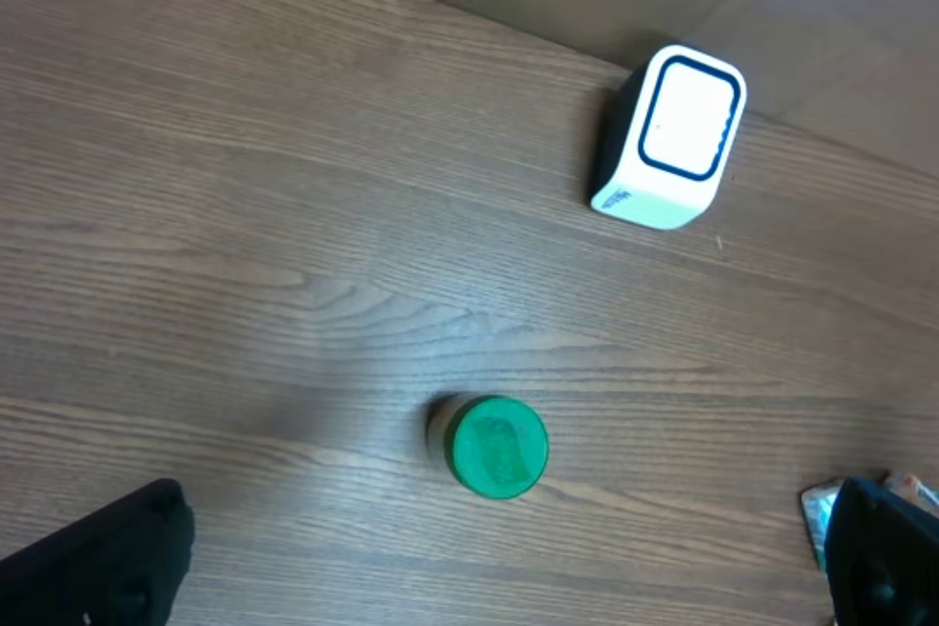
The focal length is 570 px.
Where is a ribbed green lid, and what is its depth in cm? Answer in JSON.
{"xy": [496, 437], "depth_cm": 36.6}
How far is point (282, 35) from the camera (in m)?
0.444
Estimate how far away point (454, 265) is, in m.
0.461
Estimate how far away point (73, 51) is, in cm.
40.3
